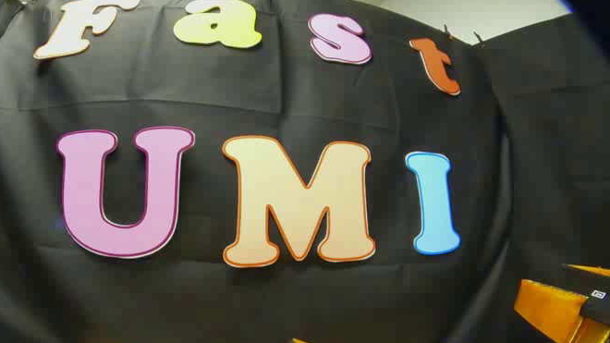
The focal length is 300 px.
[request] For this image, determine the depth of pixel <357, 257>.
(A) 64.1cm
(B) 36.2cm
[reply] A
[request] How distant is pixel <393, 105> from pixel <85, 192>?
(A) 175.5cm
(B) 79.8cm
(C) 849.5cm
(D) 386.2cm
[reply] B
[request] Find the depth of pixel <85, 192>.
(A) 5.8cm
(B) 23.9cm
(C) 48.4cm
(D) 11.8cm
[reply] C
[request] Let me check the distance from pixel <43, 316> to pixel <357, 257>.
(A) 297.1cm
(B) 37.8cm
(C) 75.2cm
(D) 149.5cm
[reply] C
